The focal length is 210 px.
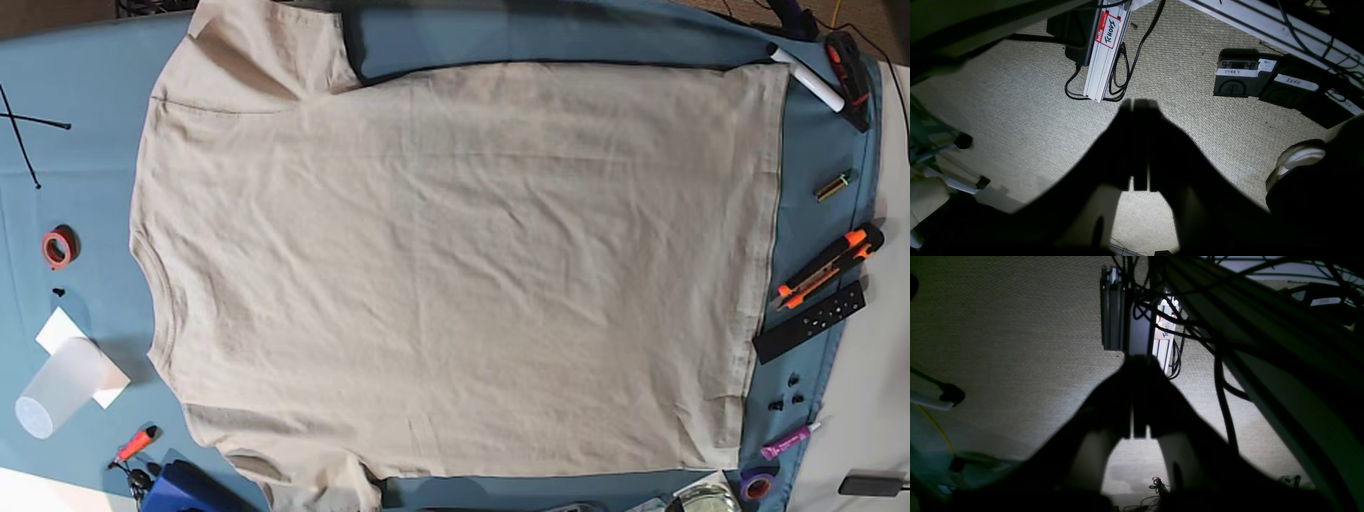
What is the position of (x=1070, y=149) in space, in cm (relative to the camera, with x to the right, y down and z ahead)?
(-29.4, 9.3, 94.9)

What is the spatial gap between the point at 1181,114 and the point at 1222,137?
16.3cm

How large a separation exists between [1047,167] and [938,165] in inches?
32.16

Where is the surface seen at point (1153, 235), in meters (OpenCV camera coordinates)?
(0.095, 0.597, 1.182)

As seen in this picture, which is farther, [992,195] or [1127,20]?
[992,195]

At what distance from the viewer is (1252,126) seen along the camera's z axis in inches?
25.23

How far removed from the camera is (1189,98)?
2.084ft

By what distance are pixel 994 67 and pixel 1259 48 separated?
0.854 metres

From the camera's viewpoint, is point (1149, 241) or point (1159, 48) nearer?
point (1159, 48)

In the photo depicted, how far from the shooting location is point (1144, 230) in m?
1.171

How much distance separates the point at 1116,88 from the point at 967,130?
2.768 ft

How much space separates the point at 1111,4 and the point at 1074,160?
74.0cm

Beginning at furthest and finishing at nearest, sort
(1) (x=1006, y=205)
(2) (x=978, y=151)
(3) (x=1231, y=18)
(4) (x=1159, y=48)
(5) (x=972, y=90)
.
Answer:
(1) (x=1006, y=205) → (2) (x=978, y=151) → (5) (x=972, y=90) → (4) (x=1159, y=48) → (3) (x=1231, y=18)

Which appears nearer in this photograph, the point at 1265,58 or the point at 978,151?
the point at 1265,58

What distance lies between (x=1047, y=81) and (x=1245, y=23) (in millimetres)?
632

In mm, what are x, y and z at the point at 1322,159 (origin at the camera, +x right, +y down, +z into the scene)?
(564, 95, 615)

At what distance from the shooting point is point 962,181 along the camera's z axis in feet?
4.583

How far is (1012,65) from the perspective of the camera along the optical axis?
2.439ft

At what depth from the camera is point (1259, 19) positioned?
1.400 feet

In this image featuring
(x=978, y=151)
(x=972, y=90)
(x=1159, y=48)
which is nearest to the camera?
(x=1159, y=48)

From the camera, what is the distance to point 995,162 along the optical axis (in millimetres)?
1171

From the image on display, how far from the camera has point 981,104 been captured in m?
0.904

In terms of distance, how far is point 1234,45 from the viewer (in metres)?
0.515
